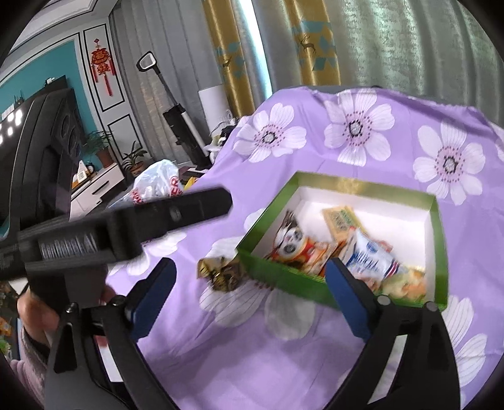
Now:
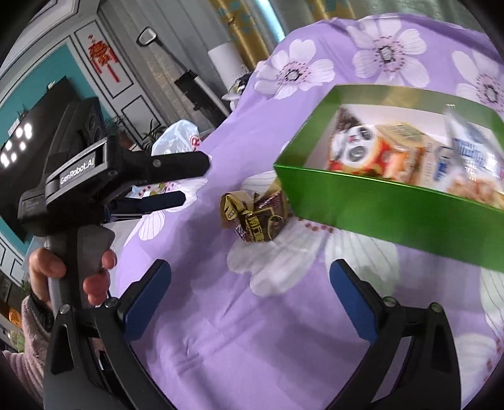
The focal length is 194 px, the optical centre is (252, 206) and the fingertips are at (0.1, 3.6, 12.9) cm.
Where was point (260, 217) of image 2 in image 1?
[224, 276]
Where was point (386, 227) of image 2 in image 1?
[307, 293]
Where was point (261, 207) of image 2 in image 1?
[225, 271]
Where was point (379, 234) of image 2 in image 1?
[303, 296]
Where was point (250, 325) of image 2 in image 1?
[215, 344]
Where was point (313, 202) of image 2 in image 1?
[259, 272]
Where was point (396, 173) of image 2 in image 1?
[314, 262]
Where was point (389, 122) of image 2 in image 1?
[335, 206]
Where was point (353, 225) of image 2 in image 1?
[286, 288]
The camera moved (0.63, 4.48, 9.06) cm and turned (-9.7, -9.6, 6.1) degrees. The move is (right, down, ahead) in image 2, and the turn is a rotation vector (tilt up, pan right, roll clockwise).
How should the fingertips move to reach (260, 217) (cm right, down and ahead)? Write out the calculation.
Match in image 1: (224, 276)
Lens distortion: too large to triangulate
Estimated depth ≈ 17.7 cm
Right of the camera = (x - centre x) × depth / focal length = (260 - 252) × 17.7 / 194 = 0.7 cm
Down from the camera = (y - centre y) × depth / focal length = (217 - 206) × 17.7 / 194 = 1.0 cm
Offset = (right, down, depth) - fingertips = (0.7, 1.0, 17.7) - (0.1, 3.6, 12.9) = (0.6, -2.6, 4.8) cm
If I closed now, would that point be between the fingertips? no
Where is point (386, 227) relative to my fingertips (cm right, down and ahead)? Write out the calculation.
Match in image 1: (307, 293)
Lens distortion: too large to triangulate
Estimated depth ≈ 12.4 cm
Right of the camera ≈ 10.3 cm
Down from the camera ≈ 1.6 cm
Offset = (right, down, depth) - fingertips = (10.3, 1.6, 12.4) - (0.1, 3.6, 12.9) = (10.2, -2.0, -0.5) cm
If I closed now, would that point be between the fingertips? no
